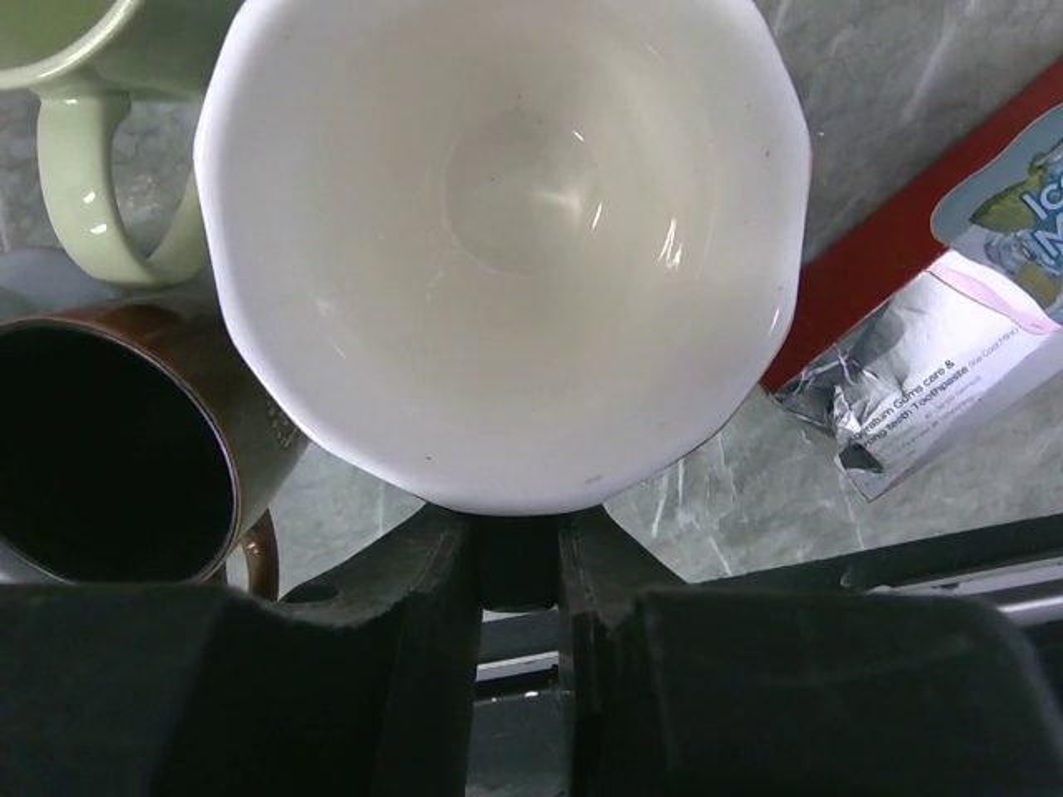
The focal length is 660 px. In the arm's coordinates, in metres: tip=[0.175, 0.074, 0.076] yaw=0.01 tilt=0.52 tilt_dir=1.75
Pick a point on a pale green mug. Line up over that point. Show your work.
Pale green mug: at (93, 57)
Going straight down, the gripper lands at: (520, 475)
Error right in the image ≈ -0.069 m
Error up in the image ≈ 0.085 m
Image right, in the arm's axes = (cos(yaw), sin(yaw)) = (cos(0.01), sin(0.01)) = (1.000, 0.010)
Image up, in the arm's axes = (-sin(yaw), cos(yaw)) = (-0.010, 1.000)
Move = error right · image right + error up · image up = -0.069 · (1.000, 0.010) + 0.085 · (-0.010, 1.000) = (-0.070, 0.084) m
New position = tip + move = (0.175, 0.074) + (-0.070, 0.084) = (0.105, 0.158) m
Length of the move = √((-0.070)² + 0.084²) = 0.109 m
Lined up to begin with (within 0.02 m)? 0.109 ≥ 0.02, so no
